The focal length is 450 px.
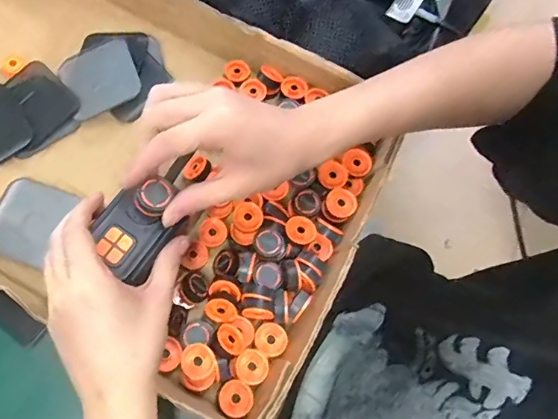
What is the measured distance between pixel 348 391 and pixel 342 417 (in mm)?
25

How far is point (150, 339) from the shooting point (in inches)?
10.98

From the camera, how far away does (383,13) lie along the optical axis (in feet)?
1.488

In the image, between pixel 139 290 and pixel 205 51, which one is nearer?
pixel 139 290

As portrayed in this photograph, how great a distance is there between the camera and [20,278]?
0.352 metres

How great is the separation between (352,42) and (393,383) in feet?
1.028

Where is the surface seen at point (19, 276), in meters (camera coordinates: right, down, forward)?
(-0.222, 0.058, 0.352)

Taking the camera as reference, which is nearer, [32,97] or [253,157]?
[253,157]

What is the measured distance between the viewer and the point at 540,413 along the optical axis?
278mm

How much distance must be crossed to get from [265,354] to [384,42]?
31.6cm

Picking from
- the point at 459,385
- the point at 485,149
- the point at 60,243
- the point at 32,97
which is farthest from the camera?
the point at 485,149

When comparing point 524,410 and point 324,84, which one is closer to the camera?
point 524,410

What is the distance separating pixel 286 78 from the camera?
44.6 centimetres

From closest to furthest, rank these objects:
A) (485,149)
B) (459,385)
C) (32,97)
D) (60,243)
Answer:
(60,243)
(459,385)
(32,97)
(485,149)

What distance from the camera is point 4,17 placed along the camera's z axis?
434mm

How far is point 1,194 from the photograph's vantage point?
1.221ft

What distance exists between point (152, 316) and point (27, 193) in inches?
7.61

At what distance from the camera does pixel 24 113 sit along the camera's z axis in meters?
0.389

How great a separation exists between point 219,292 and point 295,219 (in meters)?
0.089

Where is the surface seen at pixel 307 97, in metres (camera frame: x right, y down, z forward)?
(0.025, -0.109, 0.440)

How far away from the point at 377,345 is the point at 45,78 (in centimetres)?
41.7

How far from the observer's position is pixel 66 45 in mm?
448

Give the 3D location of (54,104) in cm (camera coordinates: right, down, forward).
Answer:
(-21.7, -10.1, 40.0)
